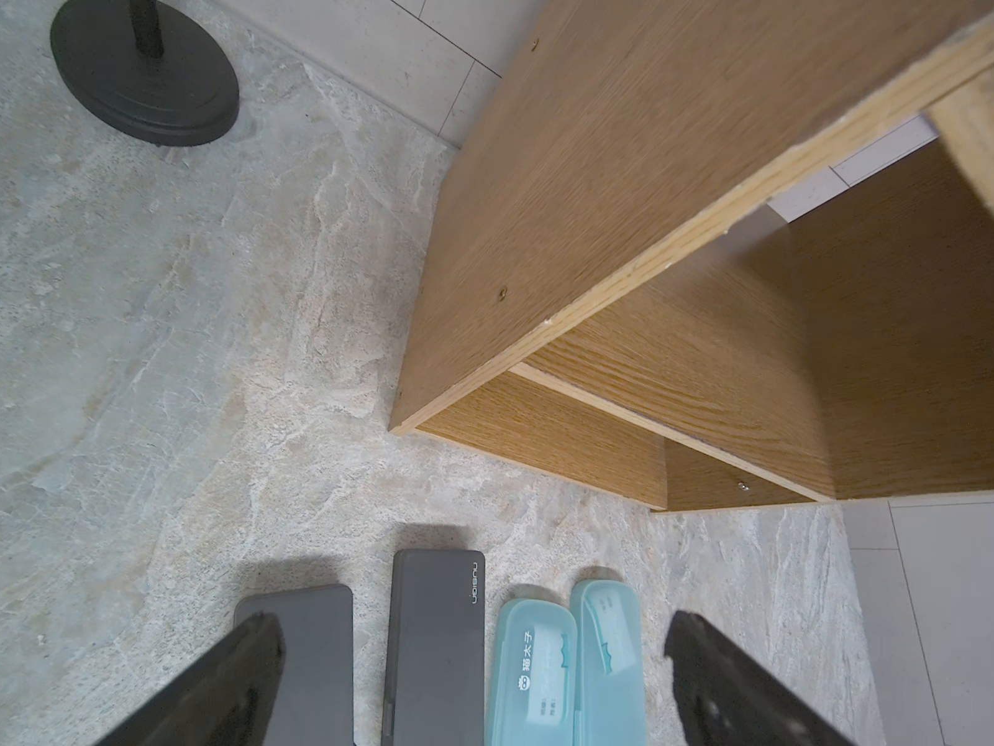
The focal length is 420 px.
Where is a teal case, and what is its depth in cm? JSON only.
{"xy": [566, 682], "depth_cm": 33.9}
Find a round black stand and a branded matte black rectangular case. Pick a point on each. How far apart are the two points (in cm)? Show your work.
Round black stand: pixel (148, 73), depth ≈ 29.9 cm
Branded matte black rectangular case: pixel (433, 708), depth ≈ 28.1 cm
Offset in the image plane ≈ 46.2 cm
Depth offset = 29.9 − 28.1 = 1.8 cm
Total distance = √(offset in the image plane² + depth offset²) = √(46.2² + 1.8²) = 46.2 cm
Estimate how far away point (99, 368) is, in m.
0.255
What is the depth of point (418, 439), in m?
0.346
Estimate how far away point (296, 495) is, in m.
0.291
